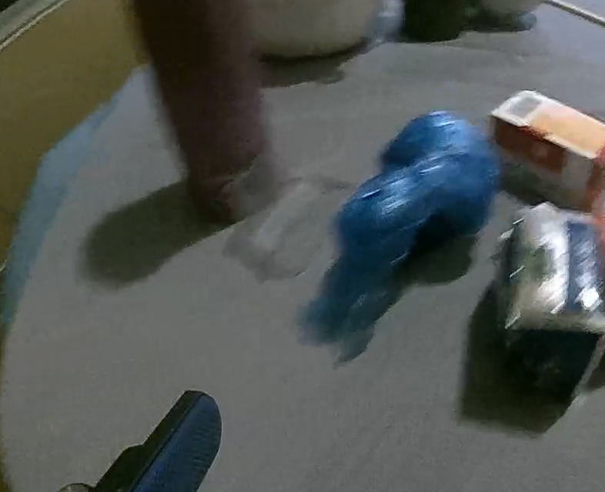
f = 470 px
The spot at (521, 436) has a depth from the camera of 19 cm.
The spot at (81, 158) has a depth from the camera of 39 cm.
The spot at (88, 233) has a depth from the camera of 32 cm.
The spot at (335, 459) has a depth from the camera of 20 cm.
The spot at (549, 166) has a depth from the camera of 26 cm.
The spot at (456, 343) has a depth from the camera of 23 cm.
